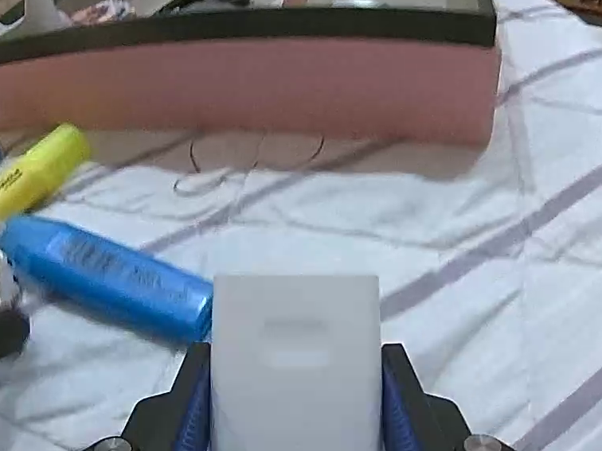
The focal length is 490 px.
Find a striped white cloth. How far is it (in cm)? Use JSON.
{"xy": [548, 269], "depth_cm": 14.3}
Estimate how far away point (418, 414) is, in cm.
8.7
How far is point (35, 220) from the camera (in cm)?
17.3
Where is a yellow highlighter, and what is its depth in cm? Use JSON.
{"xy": [39, 173], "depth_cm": 20.1}
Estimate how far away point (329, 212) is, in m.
0.172
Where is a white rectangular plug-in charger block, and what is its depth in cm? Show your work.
Pixel: (295, 355)
Opposite edges: (211, 381), (381, 381)
Apparent size = 381 - 211 = 170 px
Actual size ≈ 3.6 cm
Distance = focal length * actual size / apparent size = 490 * 3.6 / 170 = 10.4 cm
